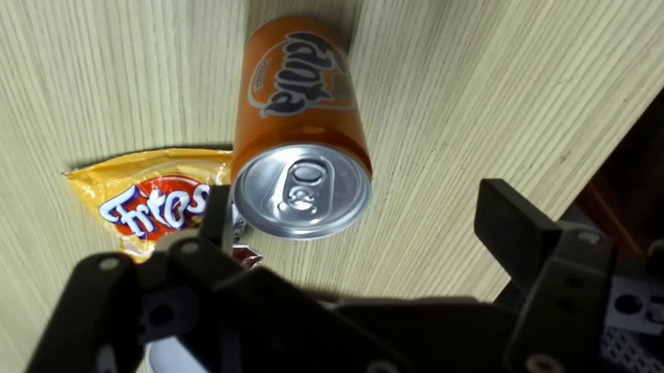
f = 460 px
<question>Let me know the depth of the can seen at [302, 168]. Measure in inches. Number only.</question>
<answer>6.8</answer>
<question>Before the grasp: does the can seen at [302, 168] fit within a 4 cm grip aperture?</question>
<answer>No.</answer>
